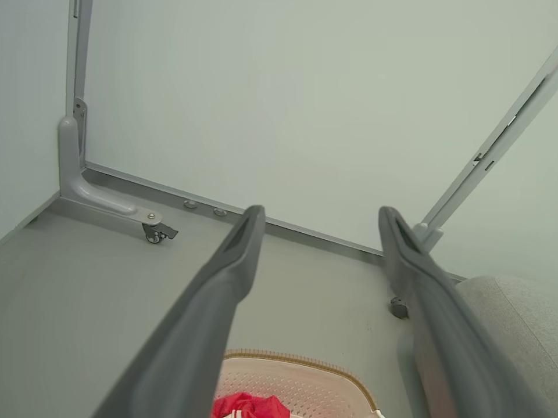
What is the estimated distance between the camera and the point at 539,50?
558 millimetres

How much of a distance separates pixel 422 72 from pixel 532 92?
1.002 feet

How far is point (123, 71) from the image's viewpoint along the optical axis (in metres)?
0.622

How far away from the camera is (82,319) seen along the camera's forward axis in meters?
0.548

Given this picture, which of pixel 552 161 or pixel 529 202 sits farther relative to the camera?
pixel 529 202

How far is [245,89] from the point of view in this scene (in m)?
0.637

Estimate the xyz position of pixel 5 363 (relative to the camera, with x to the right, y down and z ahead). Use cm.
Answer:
(-41.8, 23.6, 46.0)

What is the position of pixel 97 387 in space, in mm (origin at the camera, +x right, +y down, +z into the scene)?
(-286, 283, 476)

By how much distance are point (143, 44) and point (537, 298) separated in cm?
94.0

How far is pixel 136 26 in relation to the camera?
1.878 ft

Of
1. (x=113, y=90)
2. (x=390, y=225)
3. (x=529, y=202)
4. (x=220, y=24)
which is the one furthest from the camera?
(x=529, y=202)

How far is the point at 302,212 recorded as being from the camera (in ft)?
2.717

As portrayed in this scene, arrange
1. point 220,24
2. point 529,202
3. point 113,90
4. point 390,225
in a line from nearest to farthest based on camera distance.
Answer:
point 390,225 < point 220,24 < point 113,90 < point 529,202

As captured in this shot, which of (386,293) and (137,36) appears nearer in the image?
(137,36)

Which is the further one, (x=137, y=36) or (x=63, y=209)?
(x=63, y=209)

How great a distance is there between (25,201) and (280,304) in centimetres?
55.1

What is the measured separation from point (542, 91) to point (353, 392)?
81.5 centimetres

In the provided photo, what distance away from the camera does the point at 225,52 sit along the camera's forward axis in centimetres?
59.4

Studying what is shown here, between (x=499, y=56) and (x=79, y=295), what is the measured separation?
1019mm

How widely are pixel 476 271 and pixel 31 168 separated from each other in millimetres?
1277

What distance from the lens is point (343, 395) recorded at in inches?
18.66

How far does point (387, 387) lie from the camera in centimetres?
63.3

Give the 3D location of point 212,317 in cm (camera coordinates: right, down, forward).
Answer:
(-1.5, 2.5, 7.0)
